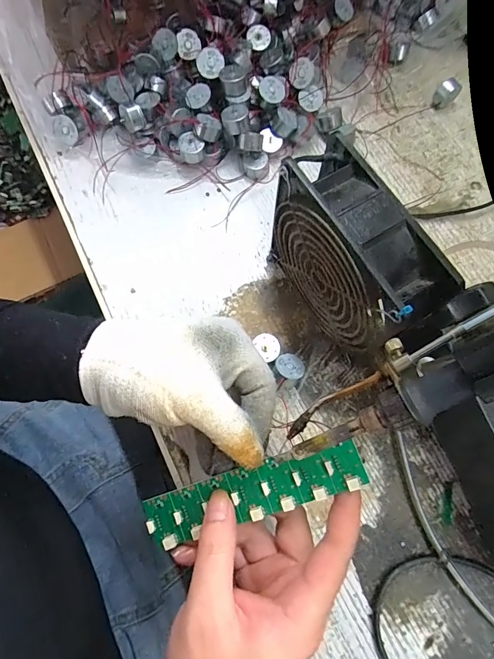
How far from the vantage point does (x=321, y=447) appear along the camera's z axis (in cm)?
20.1

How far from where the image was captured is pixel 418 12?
0.384 meters

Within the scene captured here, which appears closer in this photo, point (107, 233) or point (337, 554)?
point (337, 554)

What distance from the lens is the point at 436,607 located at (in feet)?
0.854

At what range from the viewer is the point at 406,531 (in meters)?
0.273

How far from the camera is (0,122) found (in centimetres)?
49.7

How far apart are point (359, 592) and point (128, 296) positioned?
28.3 cm

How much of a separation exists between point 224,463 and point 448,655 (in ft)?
0.661

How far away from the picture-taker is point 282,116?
1.108 feet

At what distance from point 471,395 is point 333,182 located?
0.138 m

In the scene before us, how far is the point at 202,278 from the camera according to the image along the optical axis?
1.080 ft

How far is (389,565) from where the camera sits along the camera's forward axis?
0.874ft

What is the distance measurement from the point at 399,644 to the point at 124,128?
0.468 metres

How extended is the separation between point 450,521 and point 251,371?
191 millimetres

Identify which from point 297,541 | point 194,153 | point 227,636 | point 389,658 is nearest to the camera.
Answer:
point 227,636

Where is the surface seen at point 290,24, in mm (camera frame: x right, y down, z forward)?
(43, -301, 371)

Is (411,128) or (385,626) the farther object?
(411,128)

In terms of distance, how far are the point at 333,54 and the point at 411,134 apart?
0.365 ft

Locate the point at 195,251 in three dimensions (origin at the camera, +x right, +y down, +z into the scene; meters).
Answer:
(-0.046, -0.070, 0.335)

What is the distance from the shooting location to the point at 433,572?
26.6cm

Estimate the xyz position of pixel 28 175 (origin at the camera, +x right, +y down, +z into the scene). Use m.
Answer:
(-0.304, -0.214, 0.523)

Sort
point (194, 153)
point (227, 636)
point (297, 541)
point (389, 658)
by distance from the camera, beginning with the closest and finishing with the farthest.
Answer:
point (227, 636) < point (297, 541) < point (389, 658) < point (194, 153)

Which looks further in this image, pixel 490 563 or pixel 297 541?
pixel 490 563
